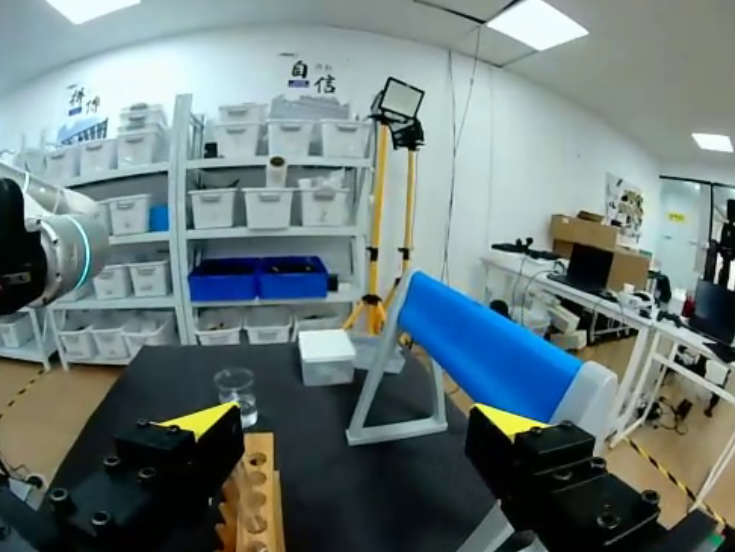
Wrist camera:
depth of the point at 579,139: 2.91 m.
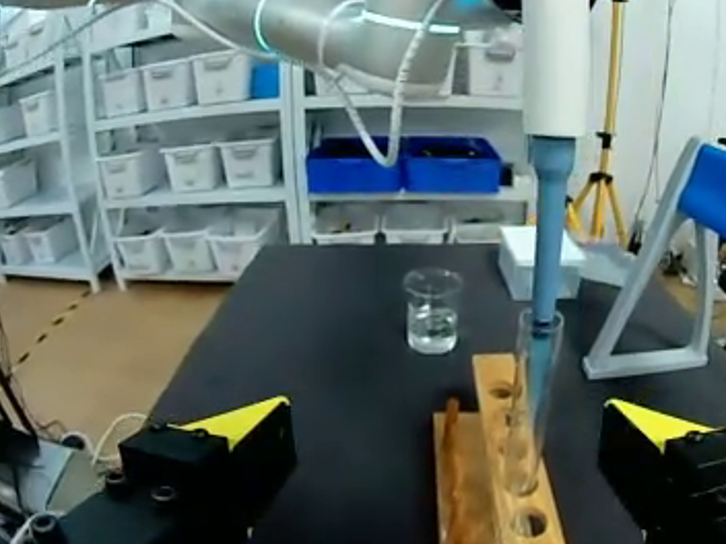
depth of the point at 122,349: 1.82 m.
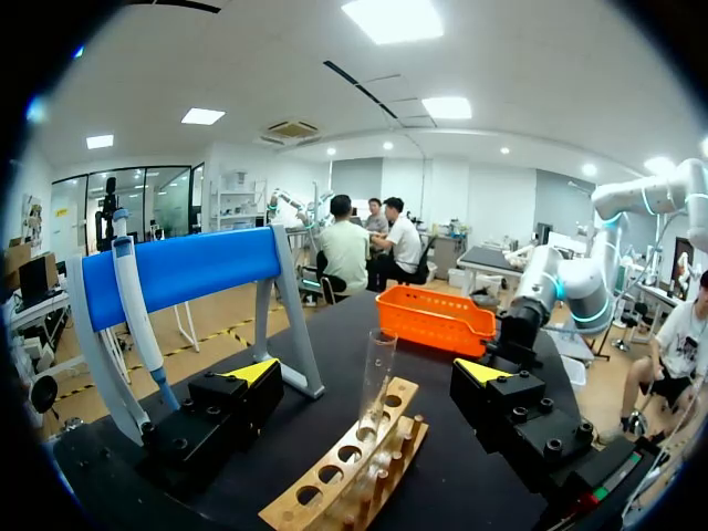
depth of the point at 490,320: 0.54 m.
